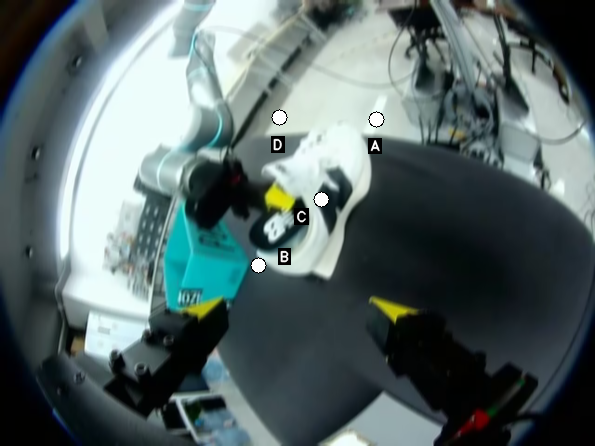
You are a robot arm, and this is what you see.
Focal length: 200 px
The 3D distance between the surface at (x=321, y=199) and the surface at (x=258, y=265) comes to 27.1 centimetres.
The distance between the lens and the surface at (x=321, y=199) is 26.4 centimetres.
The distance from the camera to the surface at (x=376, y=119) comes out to 121.5 centimetres.
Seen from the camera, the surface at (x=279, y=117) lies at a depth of 228.0 centimetres.
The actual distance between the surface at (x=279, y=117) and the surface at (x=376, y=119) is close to 149.2 centimetres.
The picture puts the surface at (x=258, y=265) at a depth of 46.6 centimetres.
